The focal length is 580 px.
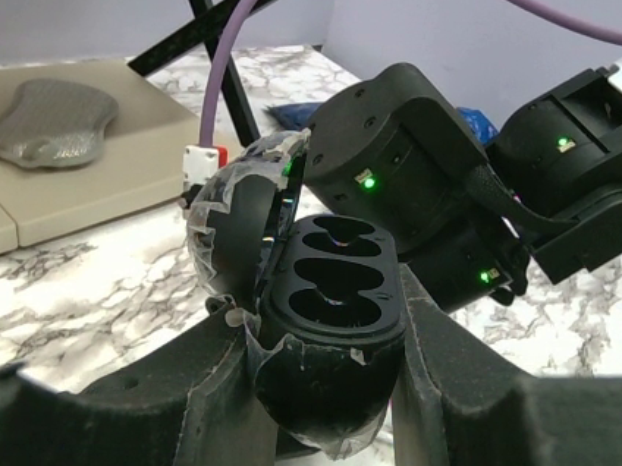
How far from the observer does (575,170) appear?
239 mm

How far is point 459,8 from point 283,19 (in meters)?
0.294

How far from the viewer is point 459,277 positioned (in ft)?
0.883

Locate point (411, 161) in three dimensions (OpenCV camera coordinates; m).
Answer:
(0.042, -0.030, 0.234)

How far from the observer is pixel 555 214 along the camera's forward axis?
0.247 m

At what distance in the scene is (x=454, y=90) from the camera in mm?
885

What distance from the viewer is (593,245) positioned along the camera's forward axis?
0.800ft

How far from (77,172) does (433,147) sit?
0.379 meters

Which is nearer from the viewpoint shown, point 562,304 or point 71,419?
point 71,419

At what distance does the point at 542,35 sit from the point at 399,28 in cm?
24.6

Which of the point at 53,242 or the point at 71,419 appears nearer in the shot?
the point at 71,419

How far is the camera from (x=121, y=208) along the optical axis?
51.1 centimetres

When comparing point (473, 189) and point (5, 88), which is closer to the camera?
point (473, 189)

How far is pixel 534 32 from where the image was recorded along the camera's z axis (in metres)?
0.767

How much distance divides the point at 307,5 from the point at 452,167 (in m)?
0.810

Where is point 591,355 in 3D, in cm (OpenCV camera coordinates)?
(27.3, 11.9, 54.0)

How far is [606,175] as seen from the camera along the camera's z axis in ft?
0.776

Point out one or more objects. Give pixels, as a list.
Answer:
- open case [329,286]
